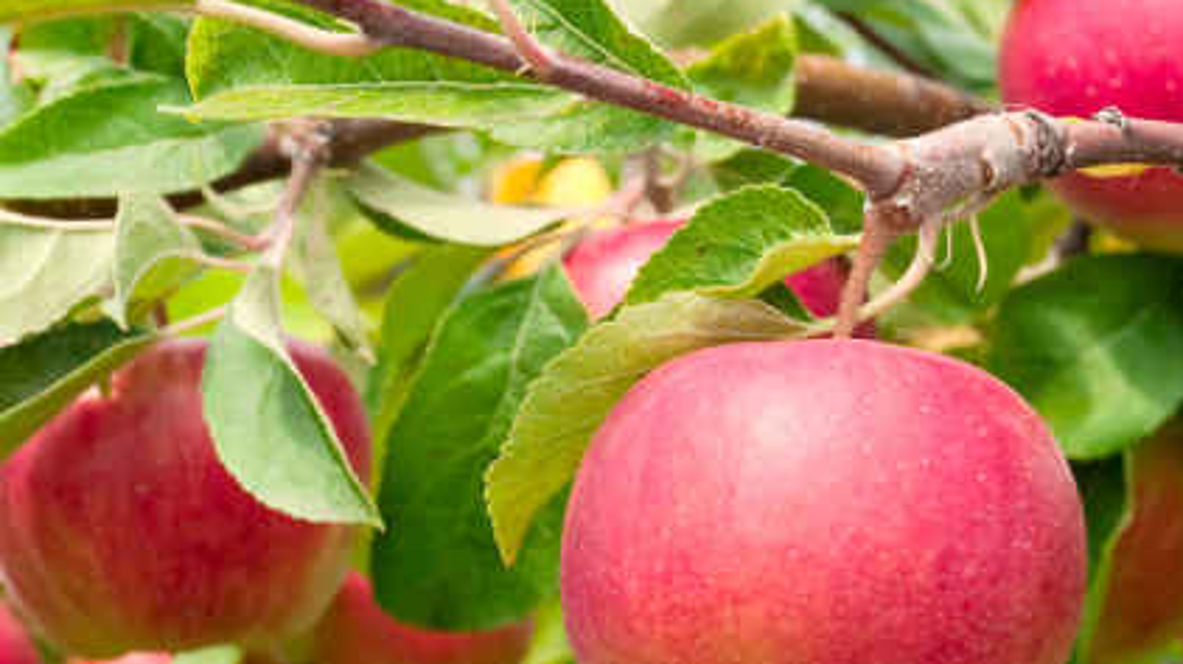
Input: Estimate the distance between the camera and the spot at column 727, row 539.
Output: 14.0 inches
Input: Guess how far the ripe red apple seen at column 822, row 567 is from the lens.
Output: 13.9 inches
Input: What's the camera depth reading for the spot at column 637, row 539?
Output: 14.3 inches
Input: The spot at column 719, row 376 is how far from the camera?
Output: 14.5 inches
